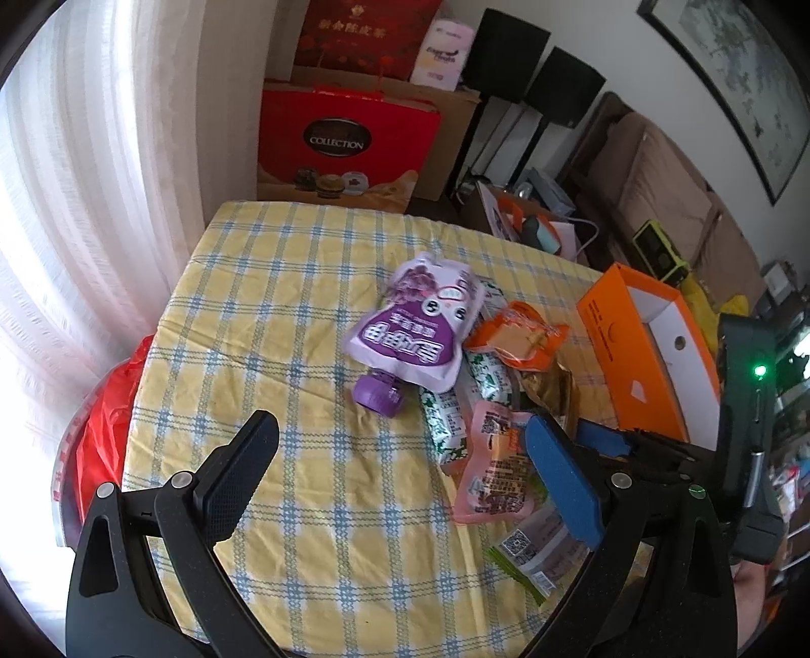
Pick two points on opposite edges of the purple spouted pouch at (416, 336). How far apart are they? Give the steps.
Actual size ≈ 6.9 cm
Opposite edges: (362, 317), (461, 352)
Size in the image = √((461 - 362)² + (352 - 317)²) = 105 px
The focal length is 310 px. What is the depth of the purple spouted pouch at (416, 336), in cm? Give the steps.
Depth = focal length × actual size / size in the image = 310 × 6.9 / 105 = 20.4 cm
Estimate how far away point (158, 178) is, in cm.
17.9
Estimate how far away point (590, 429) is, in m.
0.185
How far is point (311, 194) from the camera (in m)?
0.542
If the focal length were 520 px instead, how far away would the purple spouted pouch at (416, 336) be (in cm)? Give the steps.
Depth = focal length × actual size / size in the image = 520 × 6.9 / 105 = 34.2 cm
